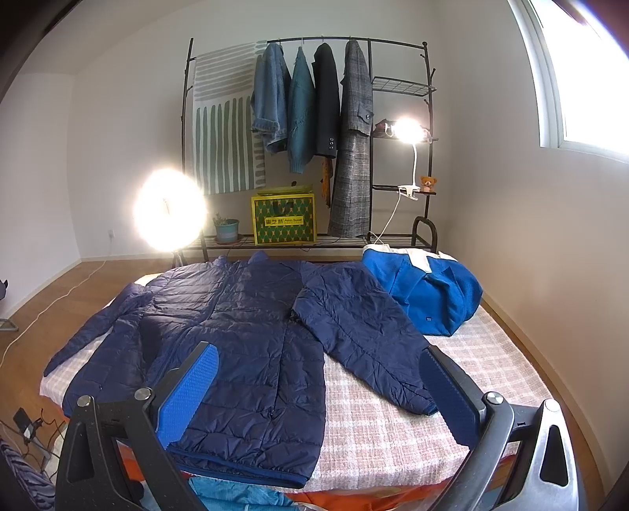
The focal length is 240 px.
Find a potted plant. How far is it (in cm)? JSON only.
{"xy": [226, 226], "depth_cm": 133.5}
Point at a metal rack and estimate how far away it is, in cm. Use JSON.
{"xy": [383, 84], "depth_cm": 100.0}
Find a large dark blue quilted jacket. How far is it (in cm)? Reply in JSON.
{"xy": [271, 318], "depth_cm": 51.1}
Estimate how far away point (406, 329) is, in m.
0.48
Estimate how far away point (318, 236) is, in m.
1.38
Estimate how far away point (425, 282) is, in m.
0.56
